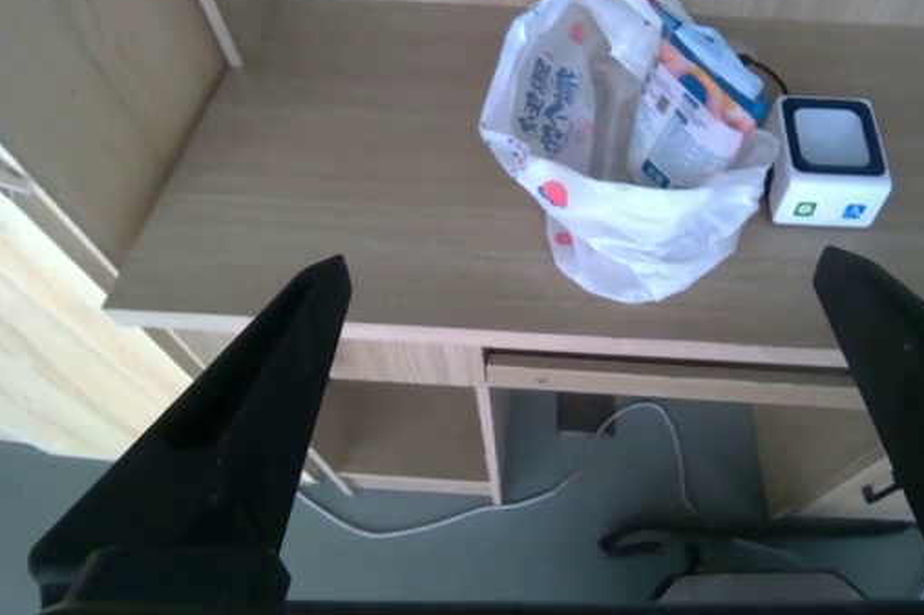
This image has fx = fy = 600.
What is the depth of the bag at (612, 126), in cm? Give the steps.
Physical span: about 27.3 cm
Opposite edges: (530, 9), (712, 267)
Span in pixels = sqrt((712 - 530)^2 + (267 - 9)^2) = 316 px
Depth = focal length * physical span / span in pixels = 600 * 27.3 / 316 = 51.8 cm
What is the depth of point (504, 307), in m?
0.509
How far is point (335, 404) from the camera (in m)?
1.013
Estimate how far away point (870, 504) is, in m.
0.909
